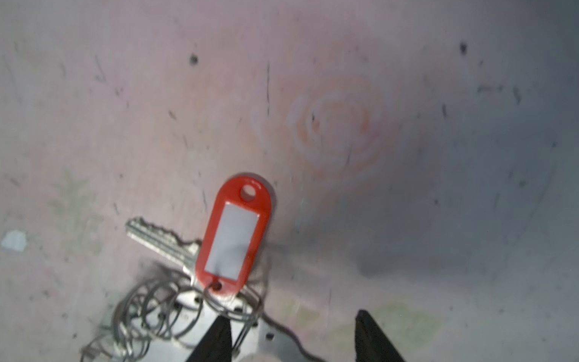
How far from the camera would you say the toothed silver key located at (160, 241) is?
It's about 10.9 centimetres away.
So how far away from us is the spot at pixel (486, 351) in this picture?
I'd say 12.3 centimetres.
How much larger is the depth of the spot at pixel (110, 358) than that of the spot at pixel (524, 80)?
Just about 3.1 centimetres.
